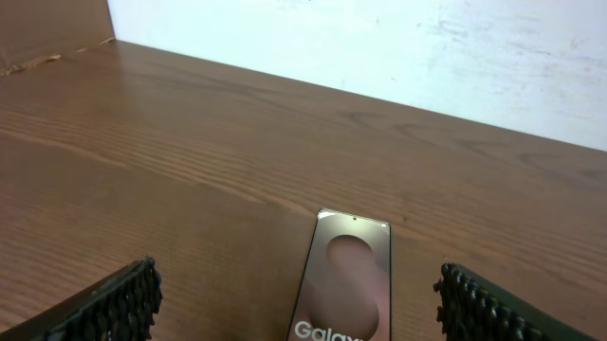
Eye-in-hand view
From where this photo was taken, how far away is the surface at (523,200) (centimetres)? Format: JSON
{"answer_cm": 41.0}
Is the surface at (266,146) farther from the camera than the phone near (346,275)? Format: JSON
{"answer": true}
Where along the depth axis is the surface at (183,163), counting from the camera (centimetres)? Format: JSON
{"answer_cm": 36.8}
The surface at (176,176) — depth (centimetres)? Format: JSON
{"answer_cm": 34.8}
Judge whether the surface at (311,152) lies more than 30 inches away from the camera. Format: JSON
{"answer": false}
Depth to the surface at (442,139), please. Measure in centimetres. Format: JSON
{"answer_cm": 50.9}
